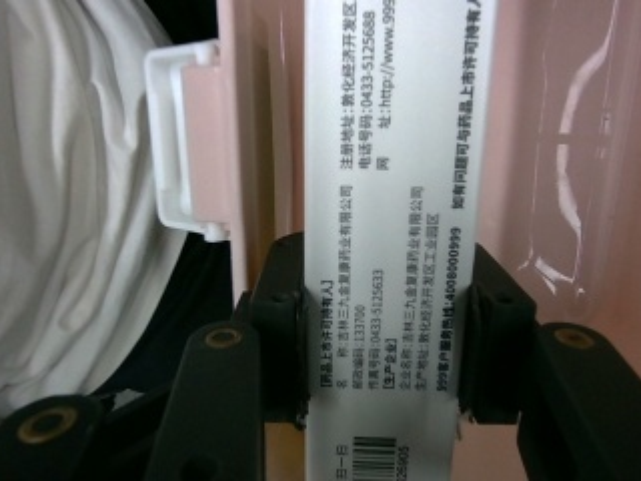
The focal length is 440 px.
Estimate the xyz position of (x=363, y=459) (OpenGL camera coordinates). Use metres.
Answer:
(0.009, -0.044, -0.088)

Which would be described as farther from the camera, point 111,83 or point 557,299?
point 111,83

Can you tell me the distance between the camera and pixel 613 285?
0.209 metres

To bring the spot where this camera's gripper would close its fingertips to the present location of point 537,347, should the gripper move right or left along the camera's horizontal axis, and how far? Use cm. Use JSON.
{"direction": "right", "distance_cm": 2.2}

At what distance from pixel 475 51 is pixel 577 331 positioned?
0.048 meters

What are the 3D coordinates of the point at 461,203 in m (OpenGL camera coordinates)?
(0.024, 0.006, -0.073)

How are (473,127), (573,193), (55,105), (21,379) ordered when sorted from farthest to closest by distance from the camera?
1. (21,379)
2. (55,105)
3. (573,193)
4. (473,127)

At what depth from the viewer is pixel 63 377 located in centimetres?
29.6

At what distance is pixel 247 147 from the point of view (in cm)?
9.6

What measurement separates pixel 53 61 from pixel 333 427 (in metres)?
0.237

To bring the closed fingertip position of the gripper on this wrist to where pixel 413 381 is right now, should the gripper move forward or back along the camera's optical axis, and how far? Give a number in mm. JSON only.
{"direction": "back", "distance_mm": 30}

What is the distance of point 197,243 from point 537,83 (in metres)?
0.231

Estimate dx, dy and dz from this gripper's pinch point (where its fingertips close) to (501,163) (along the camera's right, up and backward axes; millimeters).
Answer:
(75, 43, -94)

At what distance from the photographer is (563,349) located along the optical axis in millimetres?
64

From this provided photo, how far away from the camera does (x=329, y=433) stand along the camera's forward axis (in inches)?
3.40

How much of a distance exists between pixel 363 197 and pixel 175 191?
0.218ft

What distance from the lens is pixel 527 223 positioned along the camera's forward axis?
0.212 m

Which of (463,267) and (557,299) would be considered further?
(557,299)

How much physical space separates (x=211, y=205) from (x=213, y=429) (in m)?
0.053

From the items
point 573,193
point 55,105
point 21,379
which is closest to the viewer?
point 573,193

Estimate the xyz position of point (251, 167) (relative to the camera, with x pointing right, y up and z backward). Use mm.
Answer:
(-16, 17, -100)

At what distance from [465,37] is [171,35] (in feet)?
0.813

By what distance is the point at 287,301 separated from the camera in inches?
2.88

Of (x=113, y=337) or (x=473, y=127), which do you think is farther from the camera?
(x=113, y=337)

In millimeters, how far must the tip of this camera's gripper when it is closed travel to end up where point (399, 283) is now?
35

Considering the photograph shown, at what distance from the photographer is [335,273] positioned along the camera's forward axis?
0.078 metres

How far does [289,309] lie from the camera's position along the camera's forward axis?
73 mm
